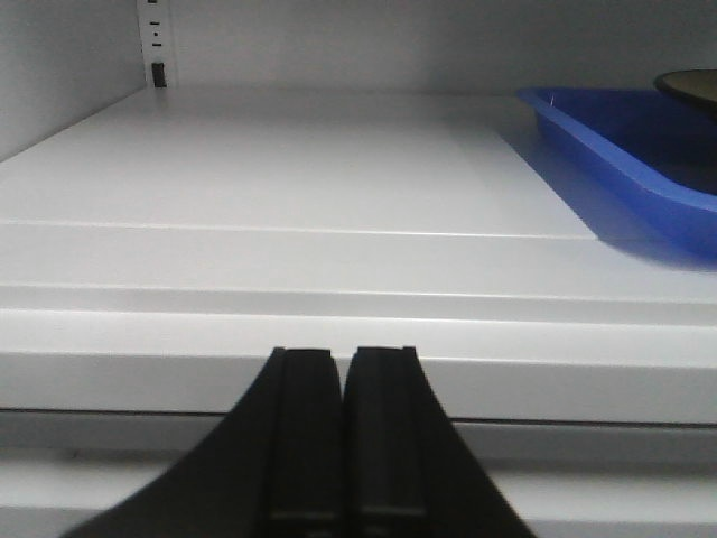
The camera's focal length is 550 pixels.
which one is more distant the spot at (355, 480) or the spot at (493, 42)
spot at (493, 42)
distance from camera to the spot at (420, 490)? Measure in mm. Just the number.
71
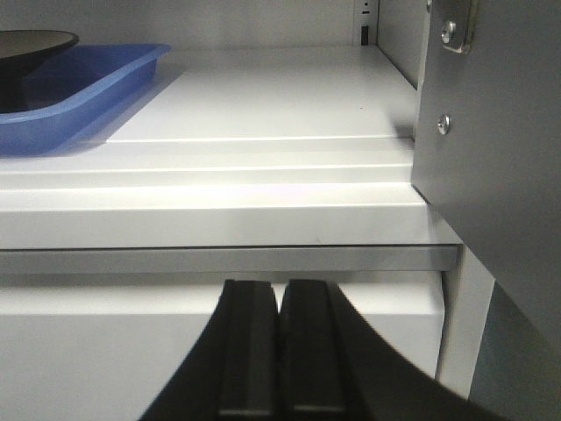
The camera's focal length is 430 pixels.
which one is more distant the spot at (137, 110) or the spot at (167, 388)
spot at (137, 110)
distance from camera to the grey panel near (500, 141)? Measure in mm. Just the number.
162
